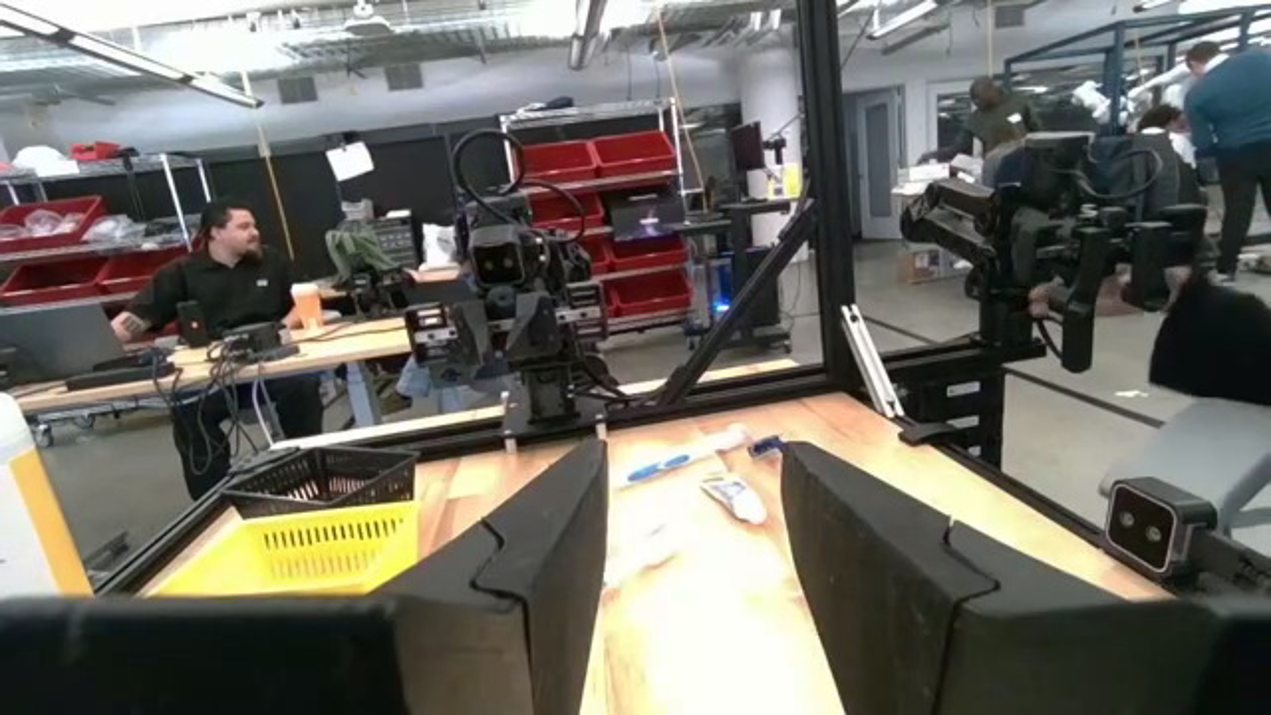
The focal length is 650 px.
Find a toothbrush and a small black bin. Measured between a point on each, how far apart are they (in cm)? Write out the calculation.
Toothbrush: at (725, 439), depth ≈ 68.2 cm
Small black bin: at (306, 479), depth ≈ 67.6 cm
Offset across the image ≈ 44.5 cm
Depth offset = 68.2 - 67.6 = 0.6 cm
Total distance = sqrt(offset across the image^2 + depth offset^2) = sqrt(44.5^2 + 0.6^2) = 44.5 cm
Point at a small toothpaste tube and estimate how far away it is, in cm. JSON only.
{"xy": [725, 487], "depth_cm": 56.7}
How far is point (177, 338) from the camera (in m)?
2.46
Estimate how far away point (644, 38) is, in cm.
463.7
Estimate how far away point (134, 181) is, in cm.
364.3
